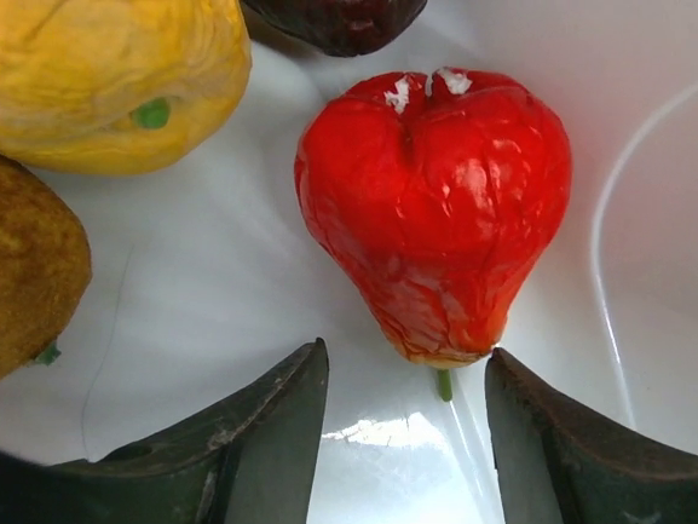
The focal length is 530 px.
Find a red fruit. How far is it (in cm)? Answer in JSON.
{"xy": [436, 172], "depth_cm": 9.5}
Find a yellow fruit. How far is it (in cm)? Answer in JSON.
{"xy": [44, 69], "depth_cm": 7.6}
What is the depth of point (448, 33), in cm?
13.9
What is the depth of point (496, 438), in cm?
13.1
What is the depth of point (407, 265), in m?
0.103
